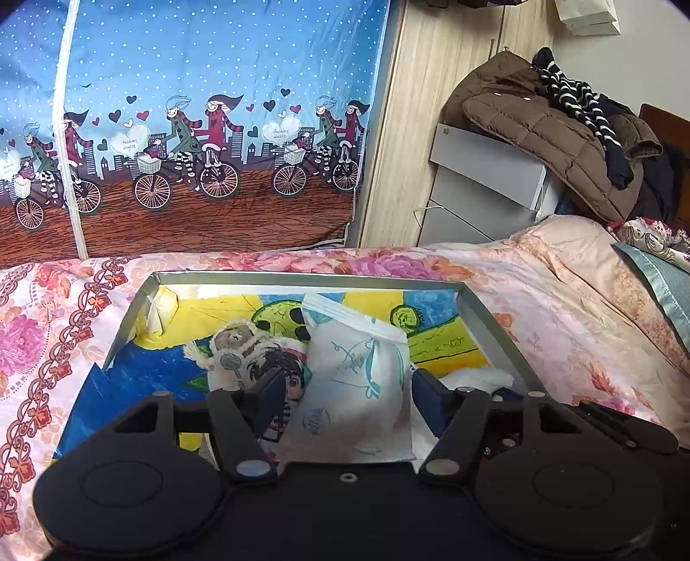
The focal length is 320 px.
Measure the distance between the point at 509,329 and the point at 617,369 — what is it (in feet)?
0.592

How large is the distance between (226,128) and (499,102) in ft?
2.176

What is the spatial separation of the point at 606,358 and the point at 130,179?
3.207 ft

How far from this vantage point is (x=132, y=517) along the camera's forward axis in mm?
37

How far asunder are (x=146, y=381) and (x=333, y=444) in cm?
16.7

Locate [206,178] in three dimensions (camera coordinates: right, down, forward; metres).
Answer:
(-0.347, -0.290, 0.697)

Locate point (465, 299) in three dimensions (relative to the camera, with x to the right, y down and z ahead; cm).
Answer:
(13.6, 0.3, 35.9)

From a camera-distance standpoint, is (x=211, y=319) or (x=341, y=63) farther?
(x=341, y=63)

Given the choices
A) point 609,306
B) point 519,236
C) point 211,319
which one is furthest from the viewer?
point 519,236

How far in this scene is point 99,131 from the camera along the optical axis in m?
0.489

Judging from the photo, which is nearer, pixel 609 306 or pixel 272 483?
pixel 272 483

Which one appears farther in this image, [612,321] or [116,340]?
[612,321]

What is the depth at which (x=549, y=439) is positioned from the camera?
6.1 centimetres

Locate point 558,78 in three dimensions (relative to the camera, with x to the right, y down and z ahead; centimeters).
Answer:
(64.2, -66.8, 65.5)

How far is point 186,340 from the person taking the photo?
25.7 cm

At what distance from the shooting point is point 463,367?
0.293 m

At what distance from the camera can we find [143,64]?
0.460m

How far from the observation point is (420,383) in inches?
4.75

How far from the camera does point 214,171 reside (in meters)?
0.695

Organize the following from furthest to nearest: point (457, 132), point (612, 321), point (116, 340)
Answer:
1. point (457, 132)
2. point (612, 321)
3. point (116, 340)

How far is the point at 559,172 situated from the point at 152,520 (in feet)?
2.488

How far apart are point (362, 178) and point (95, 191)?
747 mm

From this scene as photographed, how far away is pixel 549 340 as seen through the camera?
0.339 meters
